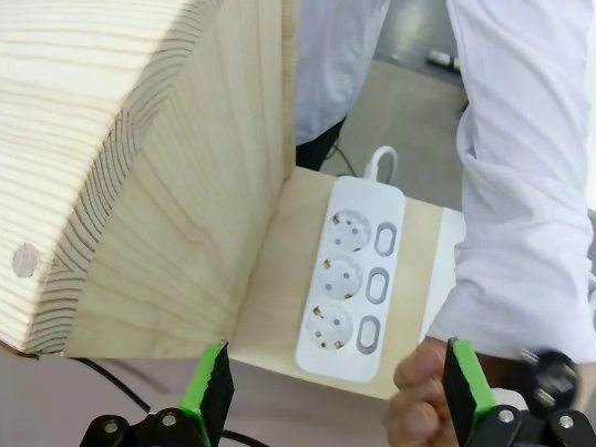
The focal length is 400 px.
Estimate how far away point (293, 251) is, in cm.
37.7
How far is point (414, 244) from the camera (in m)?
0.388
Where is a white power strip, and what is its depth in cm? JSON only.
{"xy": [342, 332], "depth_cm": 32.0}
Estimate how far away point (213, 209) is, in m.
0.191
